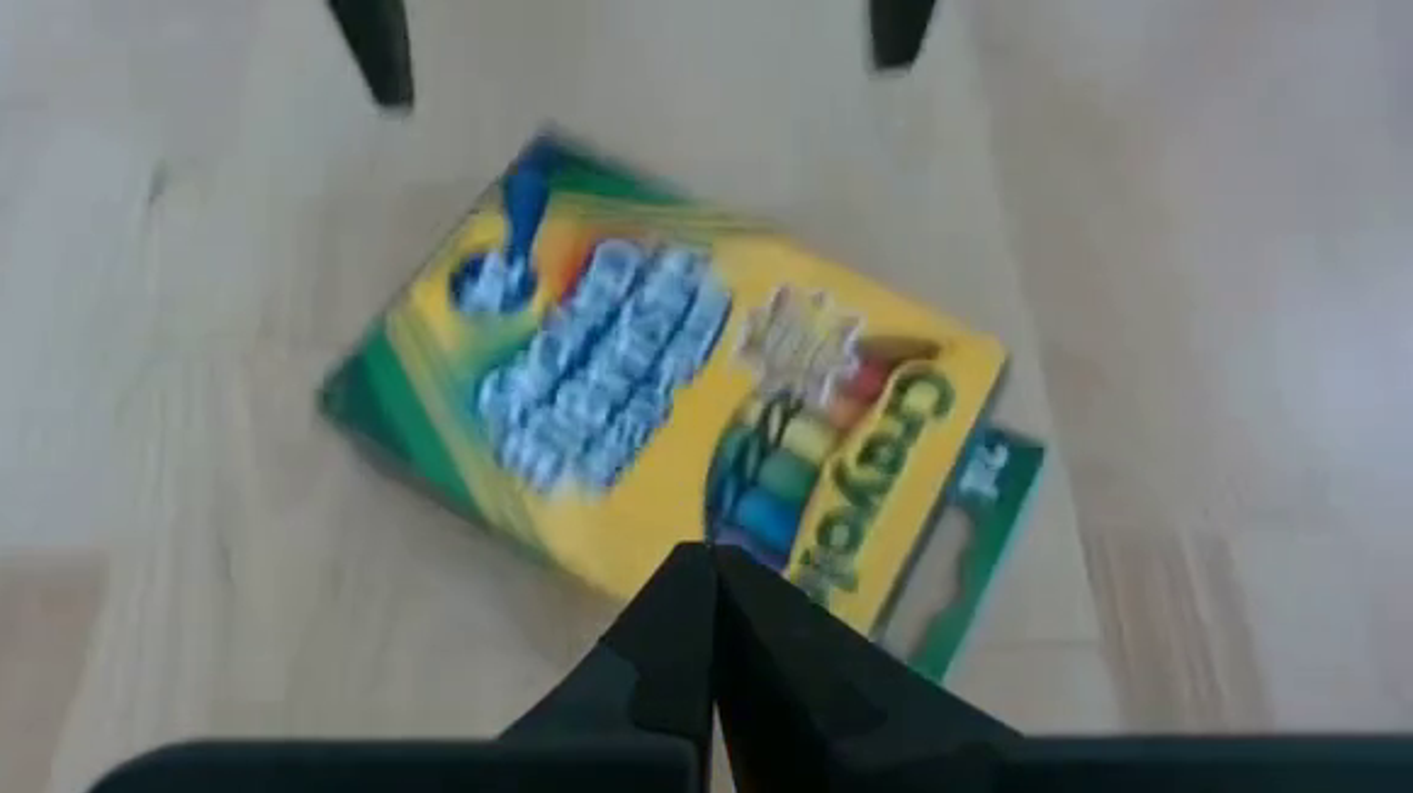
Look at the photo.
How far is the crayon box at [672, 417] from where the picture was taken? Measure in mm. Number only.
137
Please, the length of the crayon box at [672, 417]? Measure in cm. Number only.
12.2
